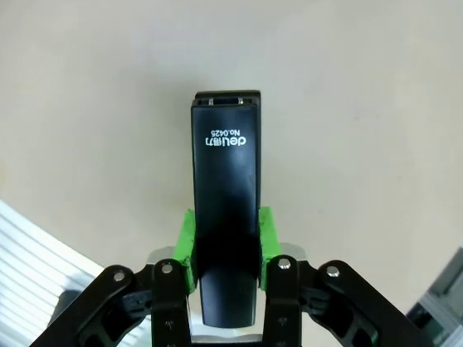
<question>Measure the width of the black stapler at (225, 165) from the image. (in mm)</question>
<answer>The black stapler at (225, 165): about 28 mm.</answer>
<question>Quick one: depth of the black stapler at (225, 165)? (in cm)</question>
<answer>About 12.4 cm from the camera.</answer>
